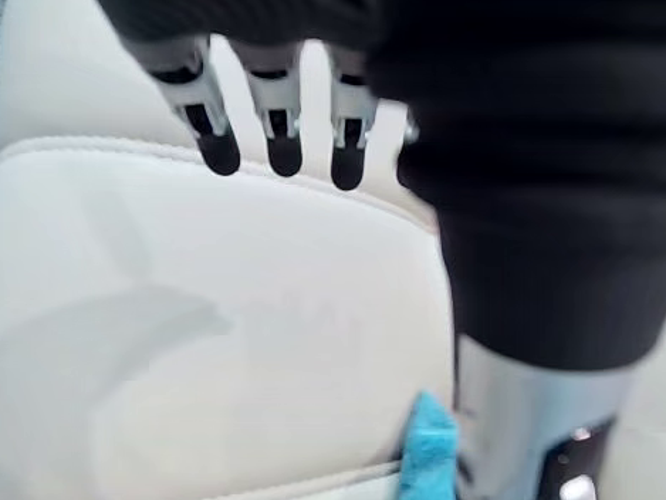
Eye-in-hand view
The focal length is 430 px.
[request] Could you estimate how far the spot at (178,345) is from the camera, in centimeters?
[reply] 19.4 centimeters.
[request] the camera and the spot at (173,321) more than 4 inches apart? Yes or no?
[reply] Yes.
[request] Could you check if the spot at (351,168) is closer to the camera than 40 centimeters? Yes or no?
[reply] Yes.
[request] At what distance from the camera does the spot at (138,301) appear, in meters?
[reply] 0.191 meters.
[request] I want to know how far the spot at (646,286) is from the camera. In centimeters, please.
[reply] 5.1 centimeters.
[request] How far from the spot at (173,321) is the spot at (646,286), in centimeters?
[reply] 18.4 centimeters.
